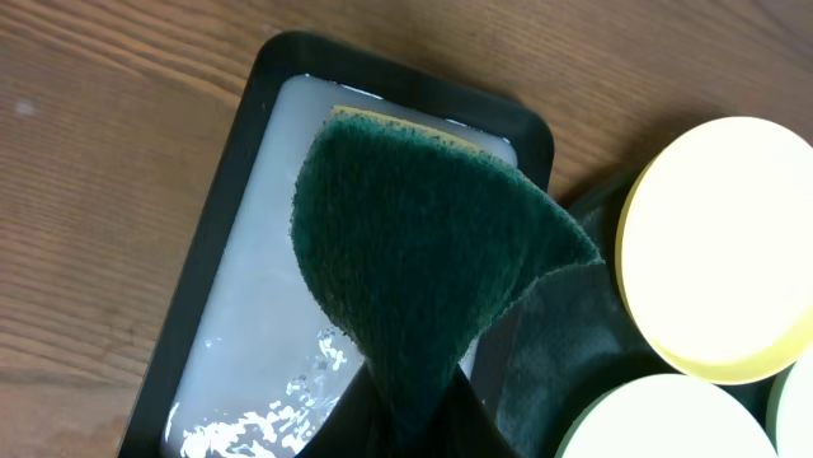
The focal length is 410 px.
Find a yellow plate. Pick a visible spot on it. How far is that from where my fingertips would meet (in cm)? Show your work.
Where the fingertips would meet: pixel (405, 376), depth: about 9.5 cm
Yellow plate: pixel (715, 239), depth: about 30.9 cm
Ahead = object depth - fingertip depth = 30.9 - 9.5 = 21.4 cm
Right of the fingertips: about 23.2 cm
Down from the fingertips: about -2.6 cm
Total distance = sqrt(ahead^2 + right^2 + down^2) = sqrt(21.4^2 + 23.2^2 + (-2.6)^2) = 31.7 cm
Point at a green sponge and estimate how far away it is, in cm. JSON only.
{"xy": [430, 233], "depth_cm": 6.9}
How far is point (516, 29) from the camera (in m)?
0.312
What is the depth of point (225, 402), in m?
0.244
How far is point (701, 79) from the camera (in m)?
0.337
